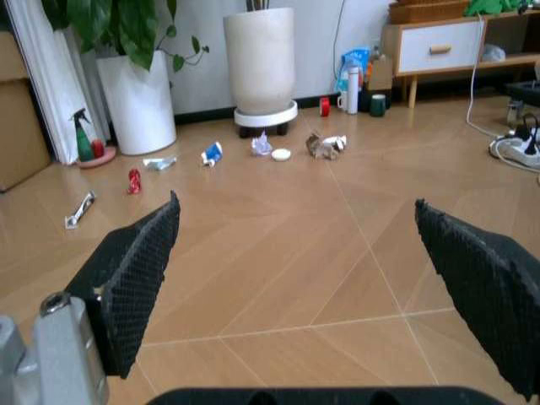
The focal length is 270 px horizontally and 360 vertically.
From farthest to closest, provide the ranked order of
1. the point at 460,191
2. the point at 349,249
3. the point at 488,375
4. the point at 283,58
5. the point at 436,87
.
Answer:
the point at 436,87
the point at 283,58
the point at 460,191
the point at 349,249
the point at 488,375

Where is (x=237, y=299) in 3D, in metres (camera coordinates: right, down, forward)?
(-0.073, 0.179, 0.665)

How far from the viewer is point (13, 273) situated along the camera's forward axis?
83.4cm

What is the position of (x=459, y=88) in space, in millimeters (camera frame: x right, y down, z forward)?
(1468, -651, 2034)

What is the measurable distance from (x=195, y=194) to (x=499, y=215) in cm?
107.0

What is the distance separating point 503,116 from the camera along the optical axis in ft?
4.820

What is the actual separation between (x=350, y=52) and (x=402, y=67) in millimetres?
366

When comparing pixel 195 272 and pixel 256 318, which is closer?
pixel 256 318

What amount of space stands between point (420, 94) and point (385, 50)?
458mm

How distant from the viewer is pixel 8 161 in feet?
4.461

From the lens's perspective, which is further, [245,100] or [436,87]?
[436,87]

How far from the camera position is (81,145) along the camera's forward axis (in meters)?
1.496

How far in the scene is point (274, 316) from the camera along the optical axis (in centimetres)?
61.6

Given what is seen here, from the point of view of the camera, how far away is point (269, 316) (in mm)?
617

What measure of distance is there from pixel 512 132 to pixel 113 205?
5.853 ft

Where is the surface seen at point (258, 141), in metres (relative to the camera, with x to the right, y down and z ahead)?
(-0.044, -0.232, 1.378)

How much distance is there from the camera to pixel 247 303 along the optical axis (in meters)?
0.653

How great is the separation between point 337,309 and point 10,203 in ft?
4.929

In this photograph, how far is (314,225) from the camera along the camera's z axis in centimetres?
87.1

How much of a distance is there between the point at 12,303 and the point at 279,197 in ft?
2.770

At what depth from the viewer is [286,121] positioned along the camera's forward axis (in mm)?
1576

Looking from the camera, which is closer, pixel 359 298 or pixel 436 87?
pixel 359 298

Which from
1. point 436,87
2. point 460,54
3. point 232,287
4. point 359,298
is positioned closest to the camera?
point 359,298
